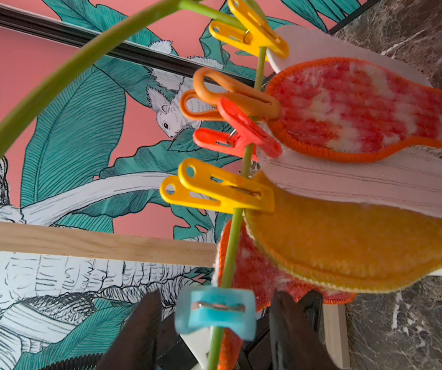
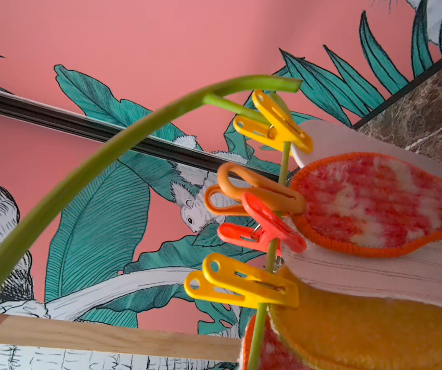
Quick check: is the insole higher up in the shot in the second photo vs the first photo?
no

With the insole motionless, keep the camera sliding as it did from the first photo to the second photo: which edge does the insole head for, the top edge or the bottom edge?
the bottom edge

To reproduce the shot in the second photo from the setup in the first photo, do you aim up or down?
up

